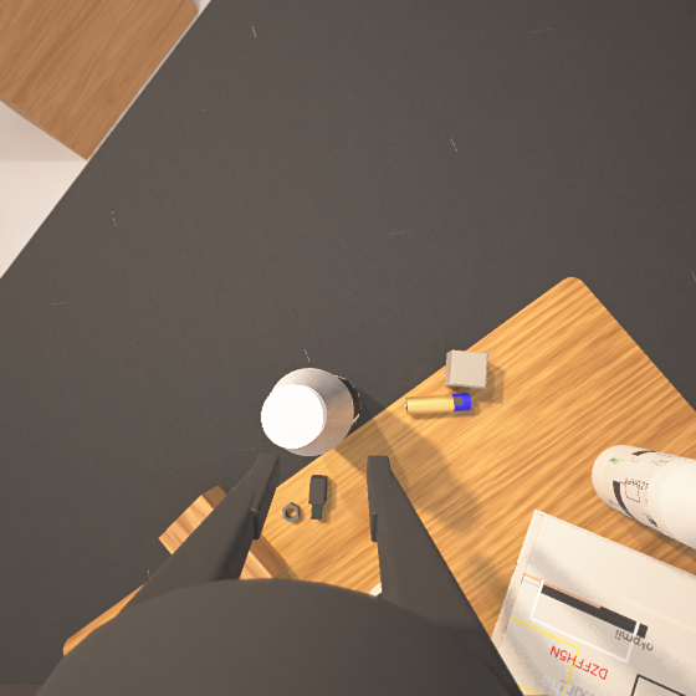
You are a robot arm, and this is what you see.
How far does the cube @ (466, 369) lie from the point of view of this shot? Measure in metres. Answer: Somewhere near 0.281 metres.
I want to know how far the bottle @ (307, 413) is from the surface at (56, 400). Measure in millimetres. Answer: Best guess: 294 millimetres.
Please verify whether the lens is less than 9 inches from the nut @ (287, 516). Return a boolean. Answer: False
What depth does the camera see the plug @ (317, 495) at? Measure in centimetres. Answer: Around 29.4 centimetres.
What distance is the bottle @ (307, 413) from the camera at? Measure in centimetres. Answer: It's 17.6 centimetres away.
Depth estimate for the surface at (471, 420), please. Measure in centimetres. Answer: 30.2 centimetres or so.
